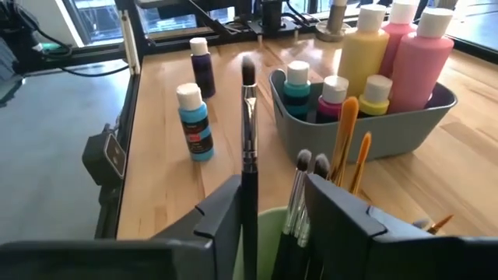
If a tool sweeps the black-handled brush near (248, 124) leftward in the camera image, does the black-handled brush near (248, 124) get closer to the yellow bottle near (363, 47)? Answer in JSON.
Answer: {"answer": "no"}
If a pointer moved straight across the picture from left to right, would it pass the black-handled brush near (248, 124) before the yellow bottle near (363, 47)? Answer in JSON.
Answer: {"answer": "yes"}
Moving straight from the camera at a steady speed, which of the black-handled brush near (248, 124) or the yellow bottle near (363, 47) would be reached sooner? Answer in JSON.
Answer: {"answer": "the black-handled brush"}
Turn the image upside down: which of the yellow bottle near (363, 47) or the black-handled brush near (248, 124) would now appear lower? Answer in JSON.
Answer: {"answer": "the yellow bottle"}
